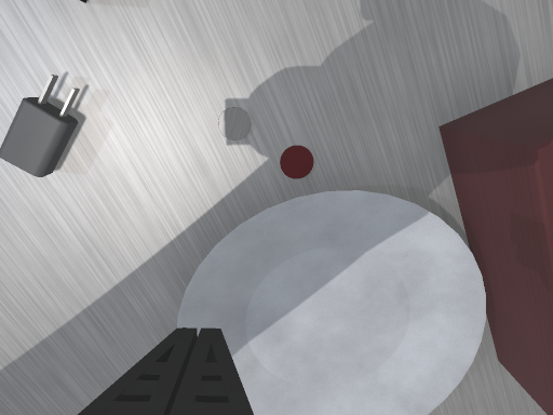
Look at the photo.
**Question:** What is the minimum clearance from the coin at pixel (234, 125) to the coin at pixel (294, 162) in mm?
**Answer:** about 26 millimetres

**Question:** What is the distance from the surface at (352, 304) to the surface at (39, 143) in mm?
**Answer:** about 234 millimetres

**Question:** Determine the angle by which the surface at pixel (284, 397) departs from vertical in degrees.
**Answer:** about 70 degrees

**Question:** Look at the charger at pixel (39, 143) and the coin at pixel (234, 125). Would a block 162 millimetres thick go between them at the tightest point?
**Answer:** no

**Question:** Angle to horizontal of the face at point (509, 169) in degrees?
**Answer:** about 90 degrees

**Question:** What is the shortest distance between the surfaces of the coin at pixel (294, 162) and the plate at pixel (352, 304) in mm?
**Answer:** about 22 millimetres

